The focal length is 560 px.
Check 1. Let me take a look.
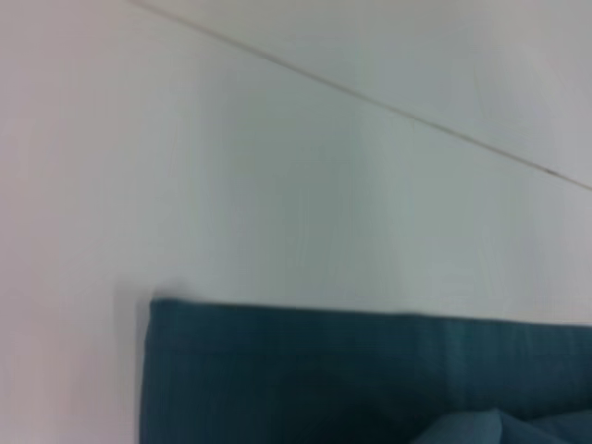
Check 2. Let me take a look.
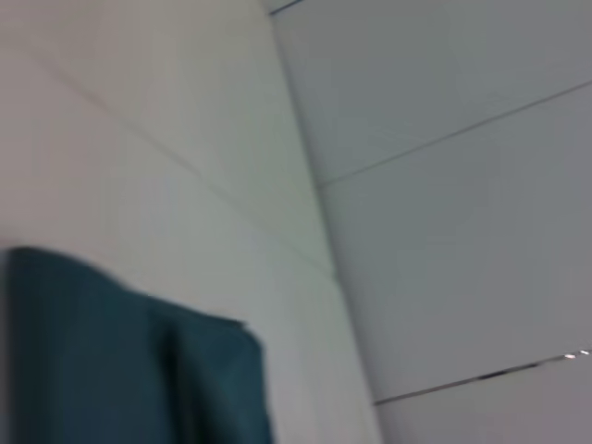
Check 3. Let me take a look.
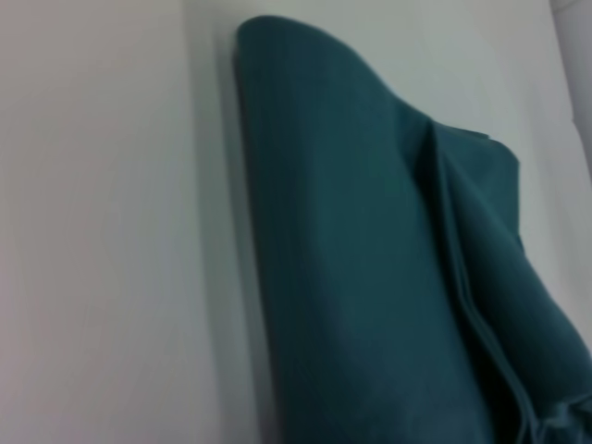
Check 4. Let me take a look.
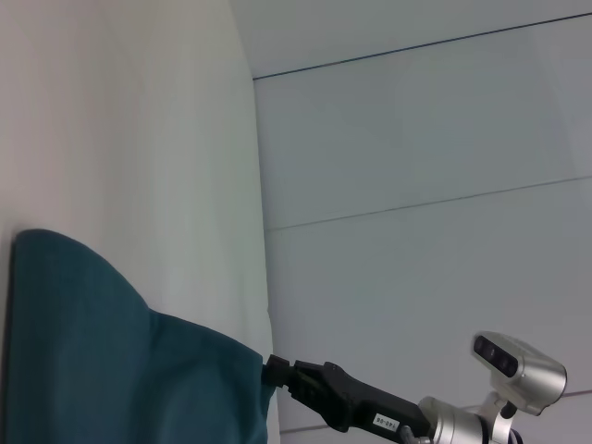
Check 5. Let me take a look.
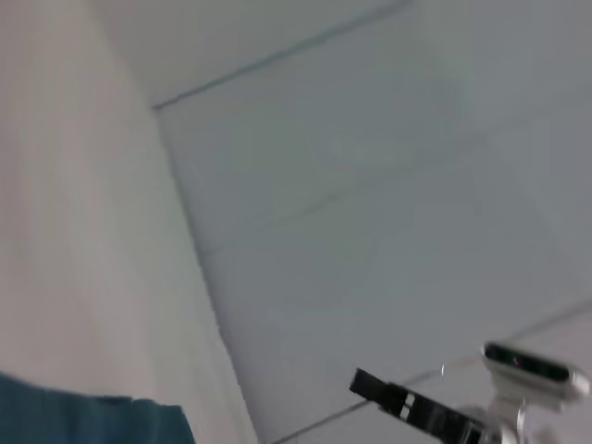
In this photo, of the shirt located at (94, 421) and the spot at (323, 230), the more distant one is the spot at (323, 230).
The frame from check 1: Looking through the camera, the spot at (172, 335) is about 0.243 m away.
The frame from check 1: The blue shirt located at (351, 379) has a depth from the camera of 0.289 m.
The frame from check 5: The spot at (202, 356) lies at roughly 0.814 m from the camera.
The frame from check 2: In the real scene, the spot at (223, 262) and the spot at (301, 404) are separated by 0.176 m, point to point.
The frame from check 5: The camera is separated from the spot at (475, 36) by 1.196 m.
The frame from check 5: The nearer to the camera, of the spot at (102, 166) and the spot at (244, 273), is the spot at (102, 166).
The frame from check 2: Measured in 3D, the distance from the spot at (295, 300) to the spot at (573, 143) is 0.512 m.
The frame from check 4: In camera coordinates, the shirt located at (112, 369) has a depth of 0.332 m.
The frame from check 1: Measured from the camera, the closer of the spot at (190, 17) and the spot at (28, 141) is the spot at (28, 141).
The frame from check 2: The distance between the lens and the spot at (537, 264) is 0.843 m.
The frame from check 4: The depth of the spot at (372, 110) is 1.200 m.
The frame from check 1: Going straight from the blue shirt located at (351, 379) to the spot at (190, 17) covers 0.213 m.
